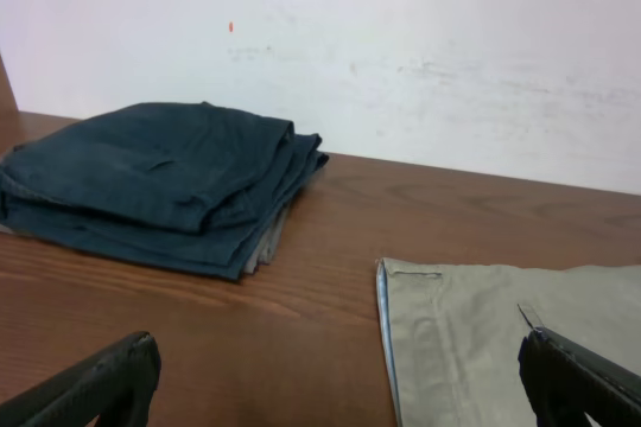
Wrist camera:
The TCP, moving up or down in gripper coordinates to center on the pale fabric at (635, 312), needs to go 15.5 cm down.
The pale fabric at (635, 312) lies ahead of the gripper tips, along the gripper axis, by 19.5 cm.
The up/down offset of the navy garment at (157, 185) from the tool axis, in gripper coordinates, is 6.1 cm down.
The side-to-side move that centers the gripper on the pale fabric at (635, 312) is 26.1 cm to the right.
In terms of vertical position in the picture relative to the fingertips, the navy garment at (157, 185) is further up.
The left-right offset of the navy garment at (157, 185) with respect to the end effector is 17.1 cm to the left.
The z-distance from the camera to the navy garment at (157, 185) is 35.6 cm.
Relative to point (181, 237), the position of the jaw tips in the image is lower.
